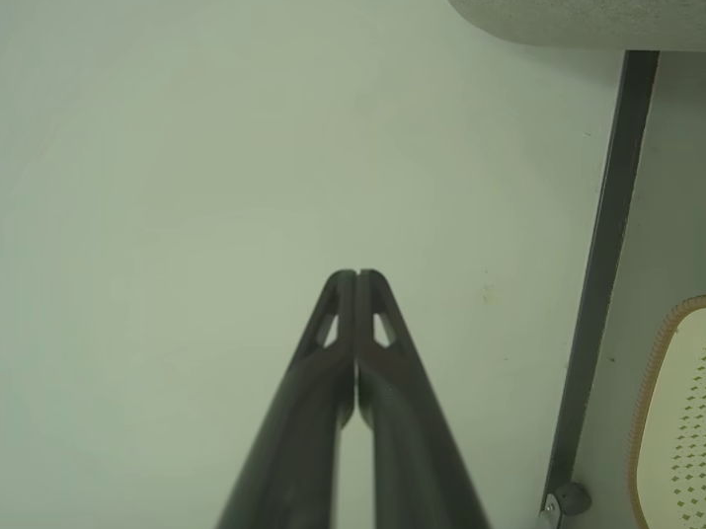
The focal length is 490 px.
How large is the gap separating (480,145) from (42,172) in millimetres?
542

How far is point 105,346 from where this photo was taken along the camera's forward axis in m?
0.696

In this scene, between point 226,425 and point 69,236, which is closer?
point 69,236

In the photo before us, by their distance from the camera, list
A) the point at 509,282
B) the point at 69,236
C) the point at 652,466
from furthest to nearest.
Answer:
the point at 509,282 > the point at 69,236 > the point at 652,466

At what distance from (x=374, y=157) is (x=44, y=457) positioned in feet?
2.222

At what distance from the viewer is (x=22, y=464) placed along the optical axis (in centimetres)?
75.4

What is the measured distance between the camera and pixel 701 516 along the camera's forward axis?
19.76 inches

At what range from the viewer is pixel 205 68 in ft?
1.858

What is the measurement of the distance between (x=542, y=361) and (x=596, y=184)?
1.029ft

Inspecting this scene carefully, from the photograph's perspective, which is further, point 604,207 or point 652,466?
point 604,207

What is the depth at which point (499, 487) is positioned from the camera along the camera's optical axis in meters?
0.940

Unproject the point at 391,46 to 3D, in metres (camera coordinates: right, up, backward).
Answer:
(0.046, 0.259, -0.579)

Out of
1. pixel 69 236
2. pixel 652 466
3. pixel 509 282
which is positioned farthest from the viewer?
pixel 509 282

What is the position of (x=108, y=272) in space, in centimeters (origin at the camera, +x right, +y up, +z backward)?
(-32.2, -1.1, -65.3)

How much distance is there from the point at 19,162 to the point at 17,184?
0.027 metres

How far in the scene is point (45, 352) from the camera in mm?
684

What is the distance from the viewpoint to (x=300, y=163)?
0.628 metres

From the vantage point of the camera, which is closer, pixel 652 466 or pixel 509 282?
pixel 652 466

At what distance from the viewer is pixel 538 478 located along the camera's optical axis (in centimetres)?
94.2

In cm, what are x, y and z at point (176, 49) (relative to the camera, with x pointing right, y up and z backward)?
(-19.7, 24.1, -55.4)

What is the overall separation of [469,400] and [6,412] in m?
0.717

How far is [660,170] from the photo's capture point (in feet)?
2.065

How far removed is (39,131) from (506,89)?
56.1 cm
